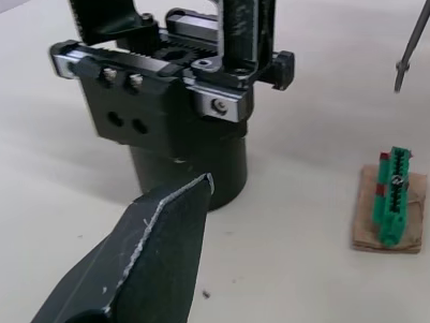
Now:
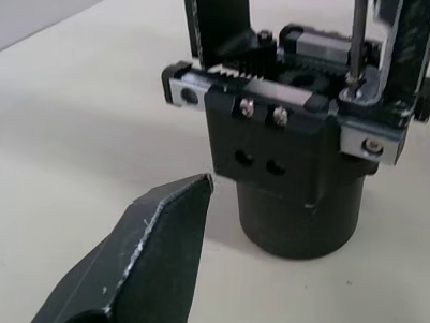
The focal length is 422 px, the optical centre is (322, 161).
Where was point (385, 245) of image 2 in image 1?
[269, 203]
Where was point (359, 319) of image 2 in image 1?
[233, 259]
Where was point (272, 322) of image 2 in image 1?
hidden
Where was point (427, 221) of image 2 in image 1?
[311, 184]
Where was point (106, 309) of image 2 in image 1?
on the gripper
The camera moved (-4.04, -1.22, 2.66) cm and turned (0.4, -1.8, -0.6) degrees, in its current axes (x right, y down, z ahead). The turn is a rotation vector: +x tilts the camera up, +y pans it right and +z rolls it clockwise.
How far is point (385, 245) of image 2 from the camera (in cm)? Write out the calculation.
In image 1: (269, 203)
Lens distortion: small
Without the rotation = (269, 203) rotated by (-0.4, 1.8, 0.6) degrees = (282, 205)
Parallax in x = 282 − 385 = -103 px
Pixels from centre = 282 − 322 = -40 px
Depth = (focal length × move right − pixels from centre × move ahead) ÷ parallax = (422 × (-4.04) − (-40) × 2.66) ÷ (-103) = (-1704.88 − (-106.4)) ÷ (-103) = -1598.48 ÷ (-103) = 15.5 cm
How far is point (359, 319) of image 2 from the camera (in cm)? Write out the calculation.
In image 1: (233, 259)
Lens distortion: small
Without the rotation = (233, 259) rotated by (-0.4, 1.8, 0.6) degrees = (246, 261)
Parallax in x = 246 − 359 = -113 px
Pixels from centre = 246 − 322 = -76 px
Depth = (focal length × move right − pixels from centre × move ahead) ÷ parallax = (422 × (-4.04) − (-76) × 2.66) ÷ (-113) = (-1704.88 − (-202.16)) ÷ (-113) = -1502.72 ÷ (-113) = 13.3 cm
